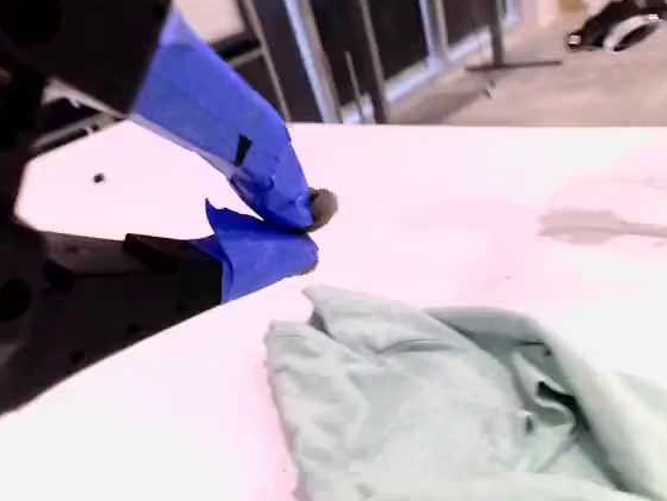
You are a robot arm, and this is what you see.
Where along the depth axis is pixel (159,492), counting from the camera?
~21.7 centimetres
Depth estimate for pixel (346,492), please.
~17.0 centimetres
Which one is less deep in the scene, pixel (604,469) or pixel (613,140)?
Pixel (604,469)
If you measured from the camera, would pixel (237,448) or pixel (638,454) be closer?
Pixel (638,454)
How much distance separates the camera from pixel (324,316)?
~25.9 centimetres
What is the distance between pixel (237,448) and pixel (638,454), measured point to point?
~17.0 centimetres
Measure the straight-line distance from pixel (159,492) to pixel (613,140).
~41.8 centimetres
